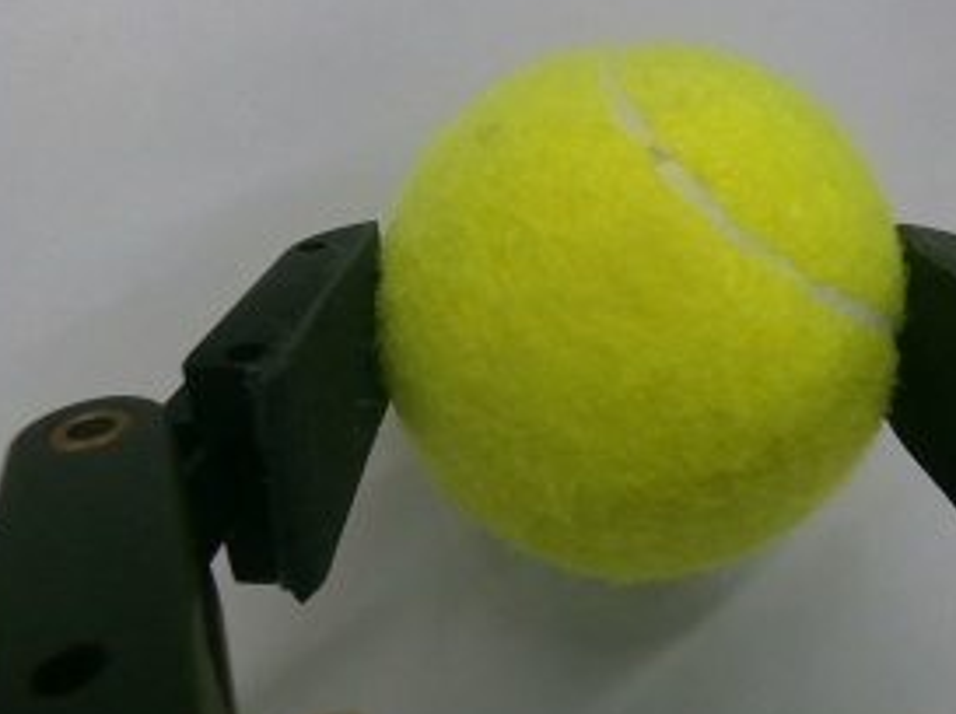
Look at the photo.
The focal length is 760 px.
Grasp planning: width of the yellow-green tennis ball? Use a full sentence.
The width of the yellow-green tennis ball is 2.5 inches.
how far away is the yellow-green tennis ball from the camera in this shot
Use a full sentence.
In this image, the depth of the yellow-green tennis ball is roughly 3.2 inches.
